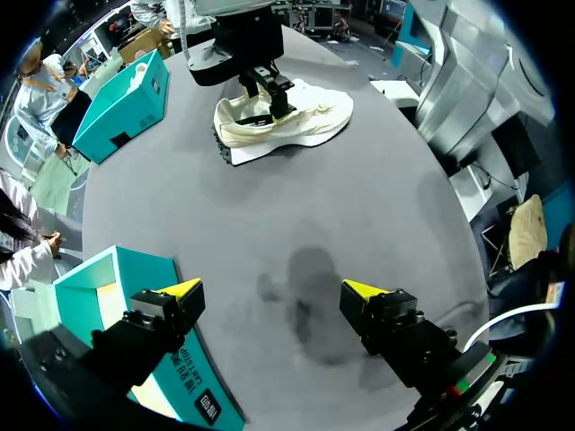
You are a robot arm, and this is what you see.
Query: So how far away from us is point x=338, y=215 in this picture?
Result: Roughly 12.2 in.
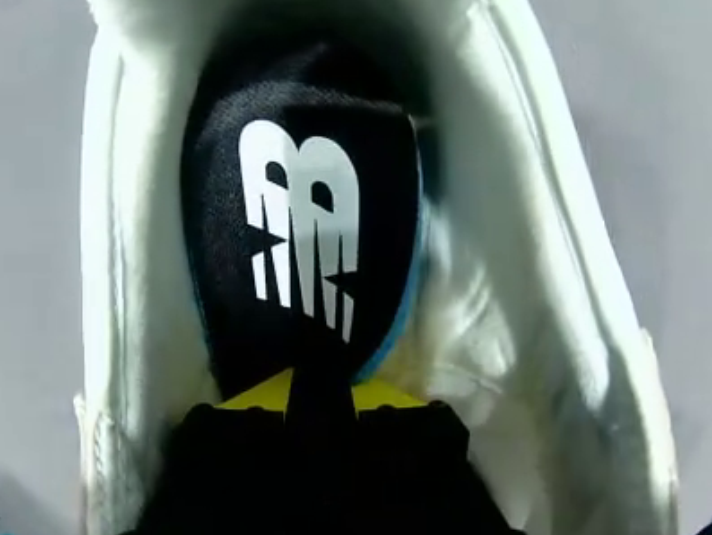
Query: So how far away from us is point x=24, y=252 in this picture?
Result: Roughly 5.4 in.
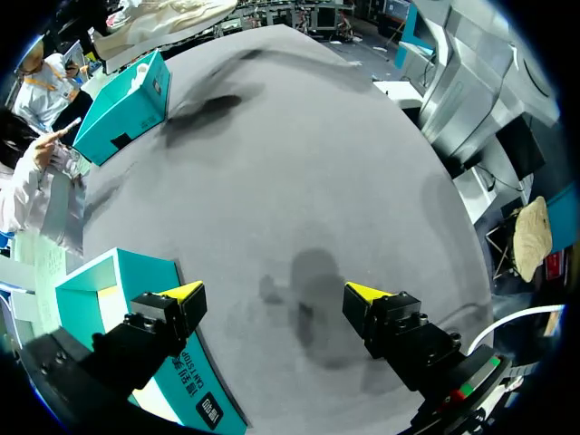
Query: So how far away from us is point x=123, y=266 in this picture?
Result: Roughly 6.6 in.
